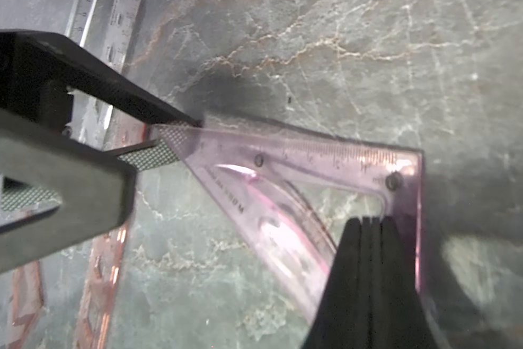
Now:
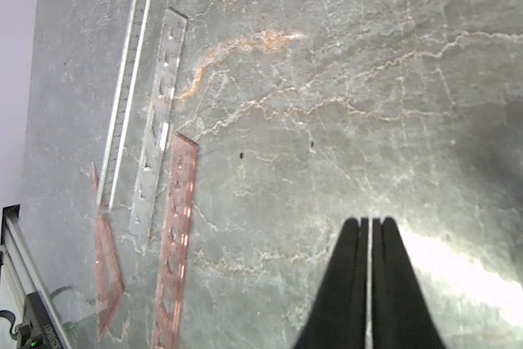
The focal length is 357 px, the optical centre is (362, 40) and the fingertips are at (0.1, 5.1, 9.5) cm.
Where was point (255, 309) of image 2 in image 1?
[203, 317]
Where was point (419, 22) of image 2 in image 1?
out of view
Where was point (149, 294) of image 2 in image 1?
[72, 306]
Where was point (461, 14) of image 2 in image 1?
out of view
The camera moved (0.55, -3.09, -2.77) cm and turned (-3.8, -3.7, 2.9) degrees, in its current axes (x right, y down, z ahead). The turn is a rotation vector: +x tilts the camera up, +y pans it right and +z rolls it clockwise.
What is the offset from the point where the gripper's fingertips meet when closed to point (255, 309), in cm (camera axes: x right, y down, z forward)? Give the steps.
Same point in image 1: (203, 317)
Lens distortion: small, but non-square pixels can throw off triangulation
Estimated depth: about 17.7 cm
Right of the camera: about -5.3 cm
Down from the camera: about 12.5 cm
From the fingertips = (right, down, depth) - fingertips = (-5.3, 12.5, 17.7) - (0.1, 5.1, 9.5) = (-5.4, 7.4, 8.2) cm
Between the fingers? no
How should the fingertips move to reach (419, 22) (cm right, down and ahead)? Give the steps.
Same point in image 1: out of view, so can't triangulate
Estimated depth: about 13.0 cm
Right of the camera = (x - centre x) * depth / focal length = (419 - 362) * 13.0 / 357 = 2.1 cm
Down from the camera = (y - centre y) * depth / focal length = (22 - 40) * 13.0 / 357 = -0.7 cm
From the fingertips = (right, down, depth) - fingertips = (2.1, -0.7, 13.0) - (0.1, 5.1, 9.5) = (2.0, -5.8, 3.5) cm
Between the fingers? no
